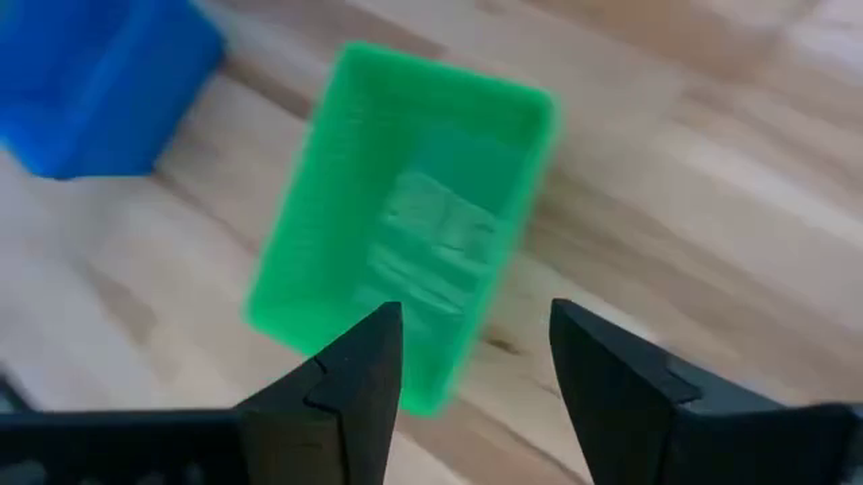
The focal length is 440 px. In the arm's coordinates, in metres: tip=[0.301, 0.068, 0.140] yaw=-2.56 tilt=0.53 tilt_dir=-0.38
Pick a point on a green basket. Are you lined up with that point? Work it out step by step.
Green basket: pixel (397, 231)
Where the gripper would land: (541, 294)
Offset right in the picture ≈ -0.089 m
Offset up in the picture ≈ 0.039 m
Picture right, in the arm's axes = (cos(yaw), sin(yaw)) = (cos(-2.56), sin(-2.56)) = (-0.836, -0.549)
Picture up, in the arm's axes = (-sin(yaw), cos(yaw)) = (0.549, -0.836)
Move = offset right × picture right + offset up × picture up = -0.089 × (-0.836, -0.549) + 0.039 × (0.549, -0.836) = (0.096, 0.016) m
New position = tip + move = (0.301, 0.068) + (0.096, 0.016) = (0.397, 0.084) m
Length of the move = √(0.096² + 0.016²) = 0.097 m
Lined up (within 0.02 m)? 0.097 ≥ 0.02, so no
